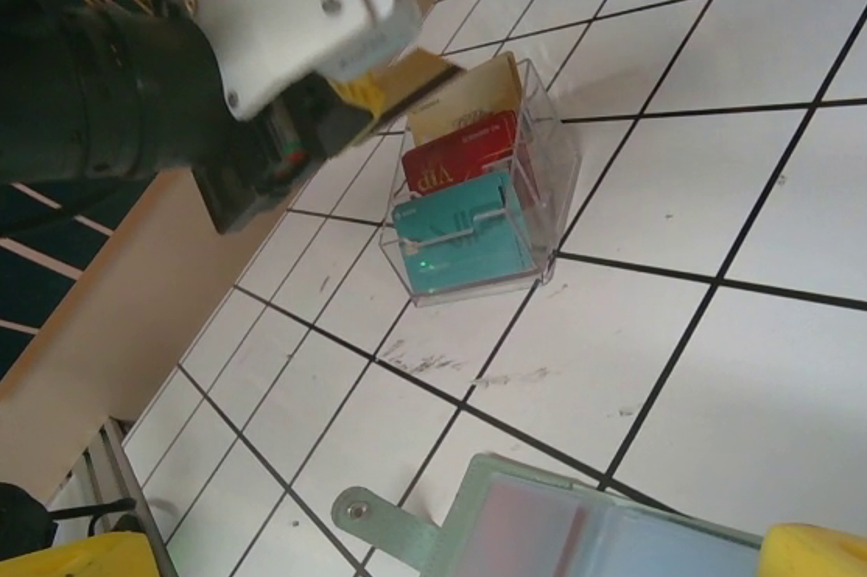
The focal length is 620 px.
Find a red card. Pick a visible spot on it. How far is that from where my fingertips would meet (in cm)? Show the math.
Where the fingertips would meet: at (455, 561), depth ~ 9.3 cm
Red card: at (461, 156), depth ~ 36.5 cm
Forward = object depth - fingertip depth = 36.5 - 9.3 = 27.2 cm
Right of the fingertips ~ 1.0 cm
Down from the fingertips ~ -14.0 cm
Total distance = sqrt(forward**2 + right**2 + down**2) = sqrt(27.2**2 + 1.0**2 + (-14.0)**2) = 30.6 cm
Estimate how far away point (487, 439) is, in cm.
30.7
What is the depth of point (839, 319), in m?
0.225
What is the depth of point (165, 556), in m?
0.448
